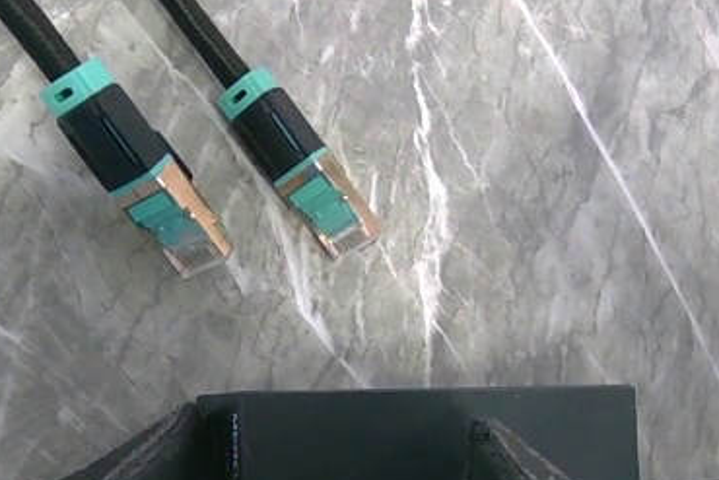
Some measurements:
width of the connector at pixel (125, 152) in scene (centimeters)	1.4
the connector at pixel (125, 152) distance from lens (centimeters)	13.6
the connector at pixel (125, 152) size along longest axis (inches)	1.7
